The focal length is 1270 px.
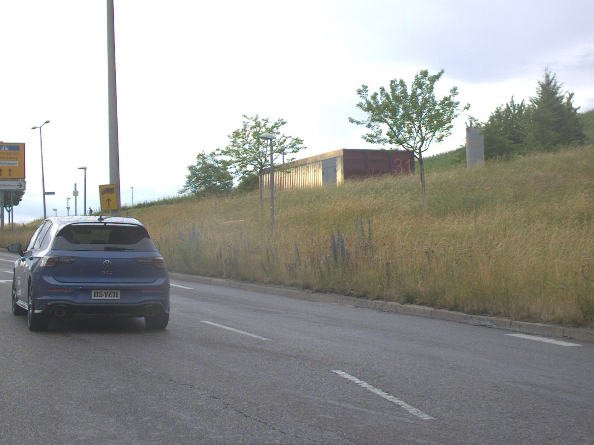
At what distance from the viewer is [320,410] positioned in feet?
31.6

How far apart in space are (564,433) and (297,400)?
2.30m

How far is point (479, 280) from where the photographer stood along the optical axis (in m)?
19.4

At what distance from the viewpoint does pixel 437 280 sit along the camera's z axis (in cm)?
2085

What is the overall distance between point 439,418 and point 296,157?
4650 centimetres

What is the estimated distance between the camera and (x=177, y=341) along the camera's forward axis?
583 inches

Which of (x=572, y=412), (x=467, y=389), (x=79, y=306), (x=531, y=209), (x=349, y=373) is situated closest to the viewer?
(x=572, y=412)

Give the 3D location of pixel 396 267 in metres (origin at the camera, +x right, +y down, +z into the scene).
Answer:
(1.78, 0.80, 22.79)

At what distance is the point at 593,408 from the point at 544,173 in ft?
132

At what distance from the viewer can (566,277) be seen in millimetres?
19169

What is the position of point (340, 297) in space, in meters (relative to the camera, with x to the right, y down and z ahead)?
(0.79, 1.34, 22.87)

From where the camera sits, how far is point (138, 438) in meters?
8.47

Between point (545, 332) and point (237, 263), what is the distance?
43.0 ft

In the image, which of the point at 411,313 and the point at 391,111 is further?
the point at 391,111

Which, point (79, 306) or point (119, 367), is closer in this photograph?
point (119, 367)

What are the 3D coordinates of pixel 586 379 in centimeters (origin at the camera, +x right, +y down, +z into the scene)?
(268, 145, 1183)

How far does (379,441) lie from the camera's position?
8238 mm

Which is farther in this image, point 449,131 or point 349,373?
point 449,131

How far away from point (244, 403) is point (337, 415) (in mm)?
942

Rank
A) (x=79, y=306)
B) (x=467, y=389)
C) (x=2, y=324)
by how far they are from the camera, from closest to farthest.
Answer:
(x=467, y=389)
(x=79, y=306)
(x=2, y=324)

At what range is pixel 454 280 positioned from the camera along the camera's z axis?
67.4 ft

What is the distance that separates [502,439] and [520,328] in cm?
898

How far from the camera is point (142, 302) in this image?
14.9 m
